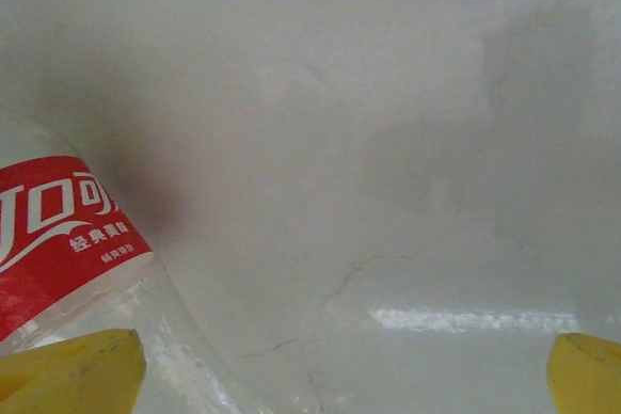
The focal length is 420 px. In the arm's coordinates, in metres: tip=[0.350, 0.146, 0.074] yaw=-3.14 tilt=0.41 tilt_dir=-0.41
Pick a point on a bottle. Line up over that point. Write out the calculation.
Bottle: pixel (79, 272)
Where the gripper would land: (408, 250)
Error right in the picture: about -0.095 m
Error up in the picture: about -0.003 m
Picture right, in the arm's axes = (cos(yaw), sin(yaw)) = (cos(-3.14), sin(-3.14)) = (-1.000, -0.002)
Picture up, in the arm's axes = (-sin(yaw), cos(yaw)) = (0.002, -1.000)
Move = error right * picture right + error up * picture up = -0.095 * (-1.000, -0.002) + (-0.003) * (0.002, -1.000) = (0.095, 0.003) m
Target = tip + move = (0.350, 0.146) + (0.095, 0.003) = (0.445, 0.149) m
Distance to move = sqrt(0.095^2 + 0.003^2) = 0.095 m
Lined up before moving (within 0.02 m)? 0.095 >= 0.02, so no
